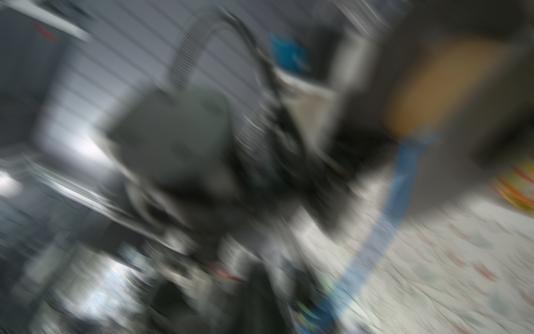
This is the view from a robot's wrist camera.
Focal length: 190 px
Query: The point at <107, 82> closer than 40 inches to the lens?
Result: yes
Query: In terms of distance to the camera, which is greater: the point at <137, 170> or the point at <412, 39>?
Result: the point at <412, 39>
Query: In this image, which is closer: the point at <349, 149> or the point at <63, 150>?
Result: the point at <349, 149>
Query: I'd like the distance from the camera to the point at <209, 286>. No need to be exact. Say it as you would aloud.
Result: forty-four inches
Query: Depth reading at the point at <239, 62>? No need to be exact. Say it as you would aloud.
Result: twenty-five inches
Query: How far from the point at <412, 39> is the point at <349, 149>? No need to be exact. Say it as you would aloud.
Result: three inches
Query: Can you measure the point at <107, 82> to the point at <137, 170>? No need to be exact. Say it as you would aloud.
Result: twenty-eight inches
